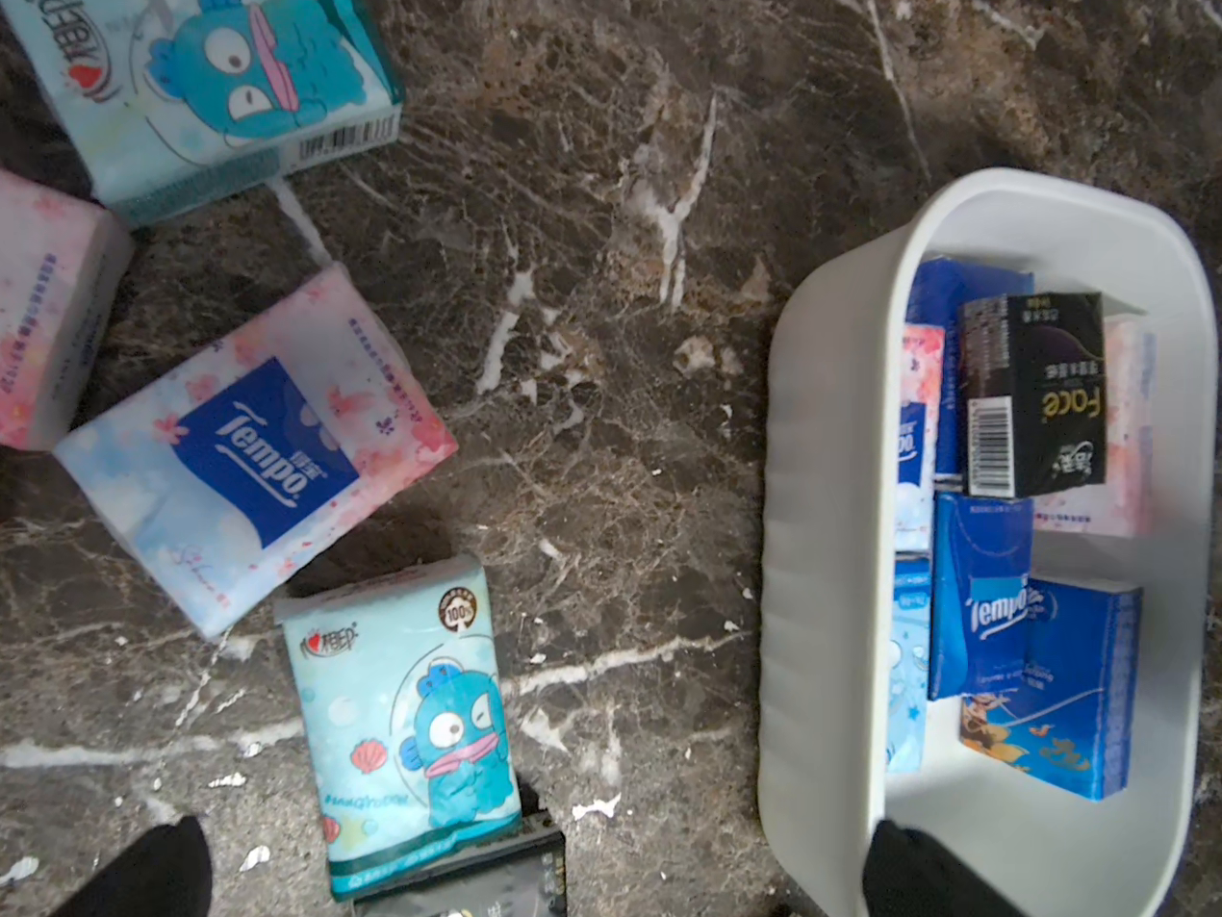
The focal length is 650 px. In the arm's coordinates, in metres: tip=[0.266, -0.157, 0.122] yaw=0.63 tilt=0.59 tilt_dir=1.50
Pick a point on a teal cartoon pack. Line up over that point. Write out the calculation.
Teal cartoon pack: at (198, 41)
Where the gripper would land: (431, 692)
Gap right in the image ≈ -0.051 m
Gap up in the image ≈ 0.141 m
Image right, in the arm's axes = (cos(yaw), sin(yaw)) = (cos(0.63), sin(0.63)) = (0.808, 0.589)
Image up, in the arm's axes = (-sin(yaw), cos(yaw)) = (-0.589, 0.808)
Move = gap right × image right + gap up × image up = -0.051 × (0.808, 0.589) + 0.141 × (-0.589, 0.808) = (-0.124, 0.084) m
Goal = tip + move = (0.266, -0.157) + (-0.124, 0.084) = (0.142, -0.073) m
Distance to move = √((-0.124)² + 0.084²) = 0.150 m
Lined up already (within 0.02 m)? 0.150 ≥ 0.02, so no
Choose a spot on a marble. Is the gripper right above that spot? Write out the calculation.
Marble: at (693, 110)
Where the gripper would land: (431, 692)
Gap right in the image ≈ 0.097 m
Gap up in the image ≈ 0.169 m
Image right, in the arm's axes = (cos(yaw), sin(yaw)) = (cos(0.63), sin(0.63)) = (0.808, 0.589)
Image up, in the arm's axes = (-sin(yaw), cos(yaw)) = (-0.589, 0.808)
Move = gap right × image right + gap up × image up = 0.097 × (0.808, 0.589) + 0.169 × (-0.589, 0.808) = (-0.021, 0.194) m
Goal = tip + move = (0.266, -0.157) + (-0.021, 0.194) = (0.245, 0.037) m
Distance to move = √((-0.021)² + 0.194²) = 0.195 m
Lined up (within 0.02 m)? 0.195 ≥ 0.02, so no
